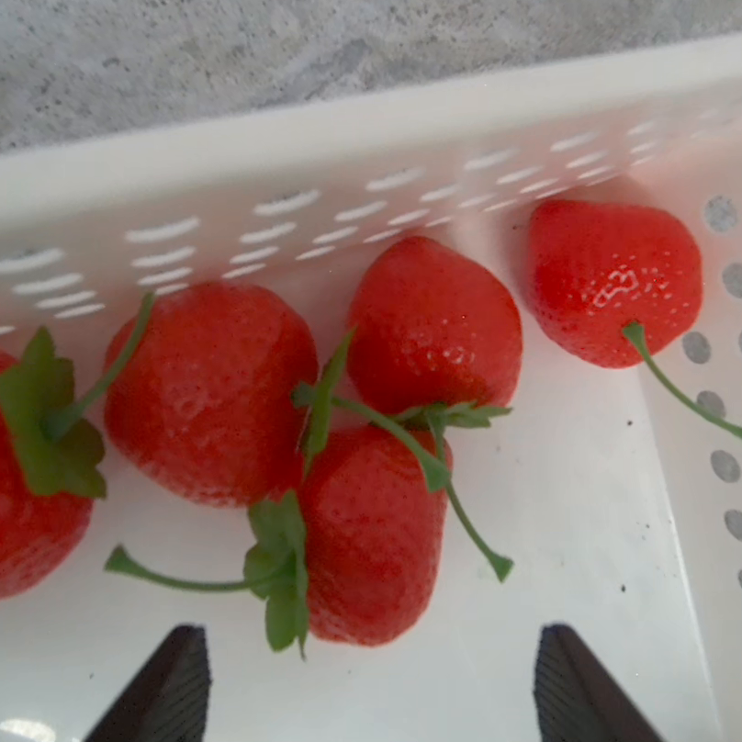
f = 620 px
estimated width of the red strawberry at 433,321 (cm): 3.5
